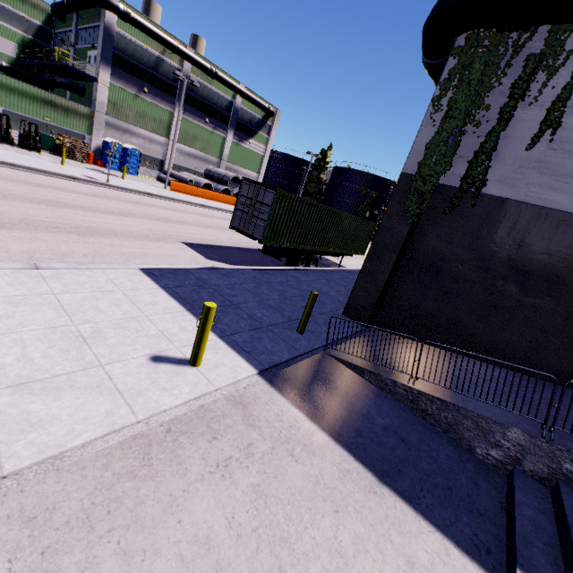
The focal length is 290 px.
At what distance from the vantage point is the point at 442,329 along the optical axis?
8648 millimetres

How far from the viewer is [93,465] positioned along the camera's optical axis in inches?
121

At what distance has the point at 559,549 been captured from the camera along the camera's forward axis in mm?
3662

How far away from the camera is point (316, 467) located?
12.9 ft

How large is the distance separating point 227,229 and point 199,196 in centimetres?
1342

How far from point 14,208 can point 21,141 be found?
69.3 ft

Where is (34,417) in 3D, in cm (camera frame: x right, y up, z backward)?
(-290, -151, -330)

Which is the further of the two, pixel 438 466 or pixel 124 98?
pixel 124 98

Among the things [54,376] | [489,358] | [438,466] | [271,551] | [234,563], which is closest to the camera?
[234,563]

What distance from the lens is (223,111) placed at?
38625 mm

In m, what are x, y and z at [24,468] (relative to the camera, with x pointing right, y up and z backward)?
(-2.58, -1.80, -2.83)

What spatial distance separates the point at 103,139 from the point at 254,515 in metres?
37.1

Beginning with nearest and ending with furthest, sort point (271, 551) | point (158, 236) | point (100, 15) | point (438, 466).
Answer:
point (271, 551), point (438, 466), point (158, 236), point (100, 15)

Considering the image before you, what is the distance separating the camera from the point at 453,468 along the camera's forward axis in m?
4.76

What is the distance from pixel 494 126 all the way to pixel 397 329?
626cm

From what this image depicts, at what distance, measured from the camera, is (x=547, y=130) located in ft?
23.1

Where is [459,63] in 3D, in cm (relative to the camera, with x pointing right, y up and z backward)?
(460, 593, -761)

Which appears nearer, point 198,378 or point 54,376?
point 54,376

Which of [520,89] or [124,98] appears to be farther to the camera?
[124,98]

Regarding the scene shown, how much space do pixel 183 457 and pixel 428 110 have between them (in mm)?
10022

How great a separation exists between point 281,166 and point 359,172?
20709 mm

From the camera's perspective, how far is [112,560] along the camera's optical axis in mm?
2424

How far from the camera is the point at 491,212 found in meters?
7.80
